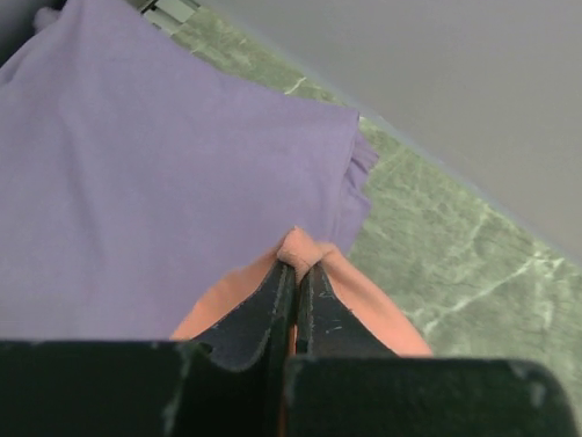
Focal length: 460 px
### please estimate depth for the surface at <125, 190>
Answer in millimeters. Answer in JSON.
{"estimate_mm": 278}

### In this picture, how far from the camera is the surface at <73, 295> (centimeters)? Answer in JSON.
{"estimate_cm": 25}

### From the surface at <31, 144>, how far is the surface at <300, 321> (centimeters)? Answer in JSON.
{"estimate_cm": 23}

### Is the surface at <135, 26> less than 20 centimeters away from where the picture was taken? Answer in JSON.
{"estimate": false}

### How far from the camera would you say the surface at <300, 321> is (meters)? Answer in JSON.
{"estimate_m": 0.10}

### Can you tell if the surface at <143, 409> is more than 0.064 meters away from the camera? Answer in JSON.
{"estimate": false}

